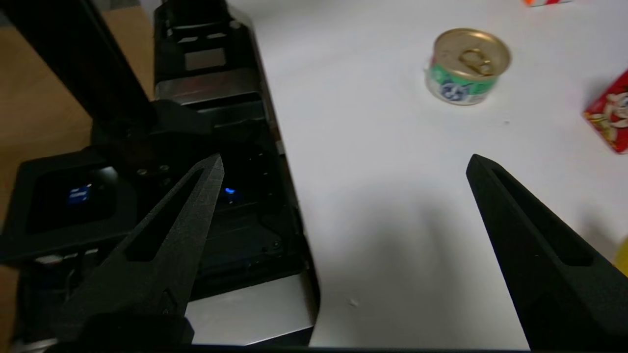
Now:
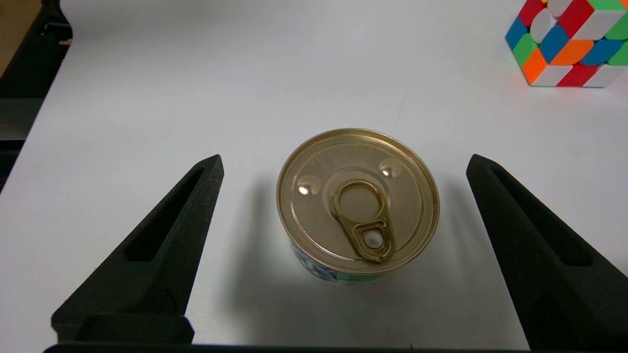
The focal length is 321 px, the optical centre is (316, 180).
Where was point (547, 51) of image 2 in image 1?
out of view
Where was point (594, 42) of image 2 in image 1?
out of view
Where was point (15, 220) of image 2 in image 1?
[287, 102]
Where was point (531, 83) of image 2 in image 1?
out of view
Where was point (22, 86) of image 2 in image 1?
[170, 71]
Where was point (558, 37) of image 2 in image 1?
out of view
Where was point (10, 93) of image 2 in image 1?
[164, 76]
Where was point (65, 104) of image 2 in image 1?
[272, 49]
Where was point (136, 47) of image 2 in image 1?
[290, 14]
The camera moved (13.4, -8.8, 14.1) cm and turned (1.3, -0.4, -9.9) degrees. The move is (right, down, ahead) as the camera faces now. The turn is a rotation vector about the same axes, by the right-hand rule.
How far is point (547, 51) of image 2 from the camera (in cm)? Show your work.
Match in image 1: out of view, so can't triangulate
Depth by eye ≈ 20.8 cm
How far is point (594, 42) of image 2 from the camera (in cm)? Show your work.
Match in image 1: out of view, so can't triangulate
Depth by eye ≈ 19.3 cm
